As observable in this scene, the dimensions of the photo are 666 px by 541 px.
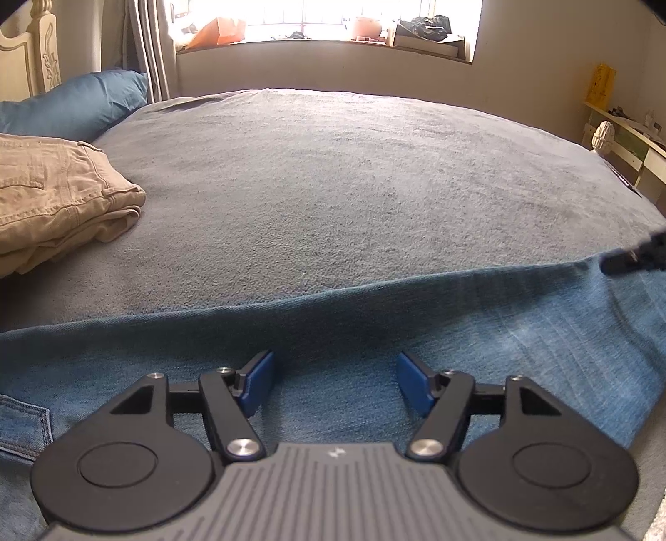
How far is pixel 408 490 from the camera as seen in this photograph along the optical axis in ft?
0.161

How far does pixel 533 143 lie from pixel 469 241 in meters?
0.518

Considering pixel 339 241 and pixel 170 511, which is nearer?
pixel 170 511

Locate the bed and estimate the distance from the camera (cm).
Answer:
(333, 187), 30.8 cm

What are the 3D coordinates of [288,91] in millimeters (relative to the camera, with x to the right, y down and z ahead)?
(-118, -492, 676)

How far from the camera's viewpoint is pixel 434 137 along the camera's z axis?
0.462m

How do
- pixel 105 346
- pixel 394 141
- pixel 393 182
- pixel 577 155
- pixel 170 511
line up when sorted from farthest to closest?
pixel 577 155
pixel 394 141
pixel 393 182
pixel 105 346
pixel 170 511

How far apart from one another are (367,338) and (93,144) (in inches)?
27.63

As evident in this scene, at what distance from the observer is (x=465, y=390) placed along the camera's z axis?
87mm

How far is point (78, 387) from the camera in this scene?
133mm

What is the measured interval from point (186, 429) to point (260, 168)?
295 millimetres

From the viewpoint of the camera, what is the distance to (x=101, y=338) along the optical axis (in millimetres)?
150

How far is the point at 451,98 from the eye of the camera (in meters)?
1.228

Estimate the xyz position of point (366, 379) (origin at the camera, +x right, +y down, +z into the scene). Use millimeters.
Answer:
(17, 51, 159)

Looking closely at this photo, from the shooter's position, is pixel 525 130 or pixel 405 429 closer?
pixel 405 429

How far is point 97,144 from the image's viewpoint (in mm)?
460

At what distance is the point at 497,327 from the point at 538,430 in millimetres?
137

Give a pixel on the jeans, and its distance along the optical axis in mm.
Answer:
(374, 316), 173 mm

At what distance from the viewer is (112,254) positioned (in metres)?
0.230
